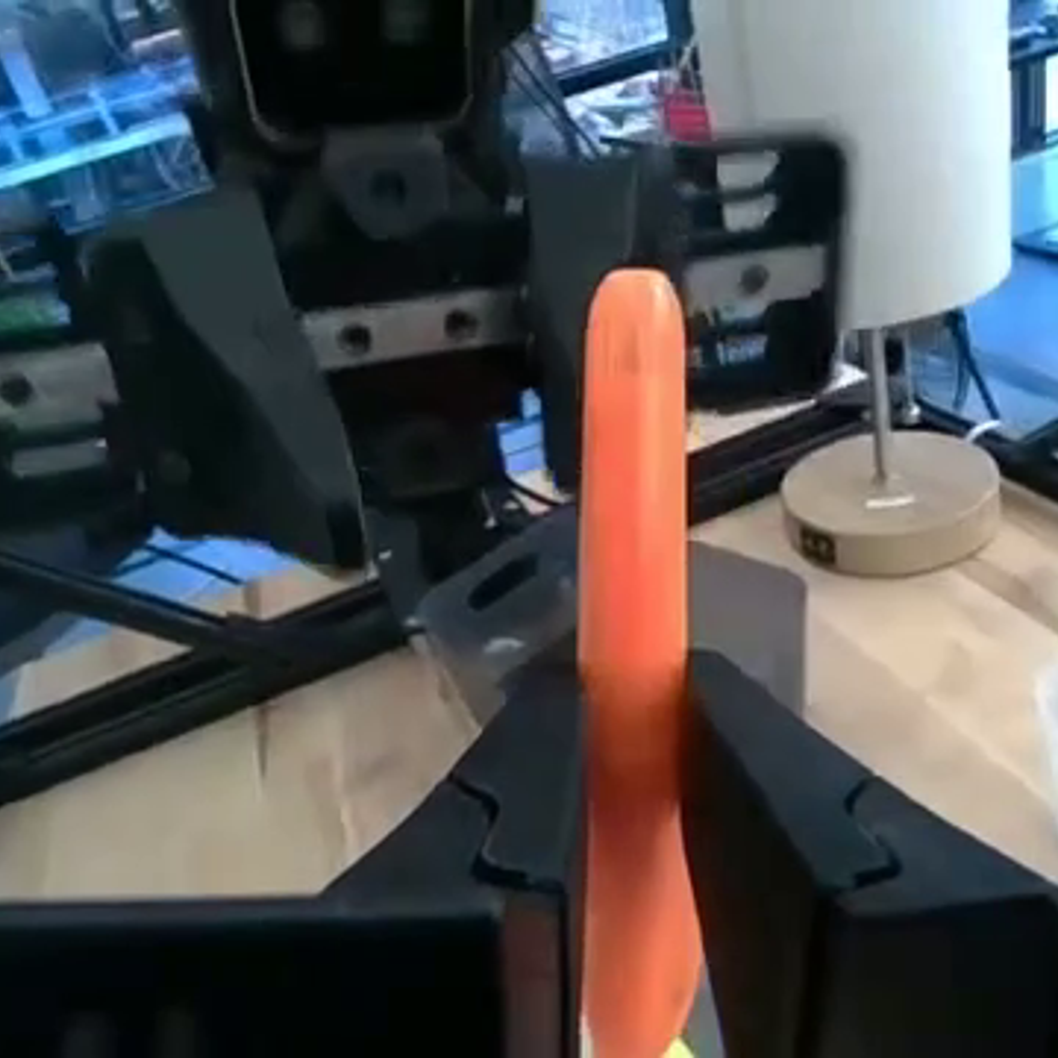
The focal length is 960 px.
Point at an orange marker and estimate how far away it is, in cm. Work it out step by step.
Location: (642, 921)
Opposite edges: (580, 664), (683, 663)
Size in pixels = sqrt((683 - 580)^2 + (664 - 663)^2) = 103 px
True size ≈ 1.1 cm
Distance from the camera = focal length * true size / size in pixels = 960 * 1.1 / 103 = 10.3 cm
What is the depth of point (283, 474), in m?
0.12
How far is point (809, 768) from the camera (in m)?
0.08
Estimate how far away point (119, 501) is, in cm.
17.9
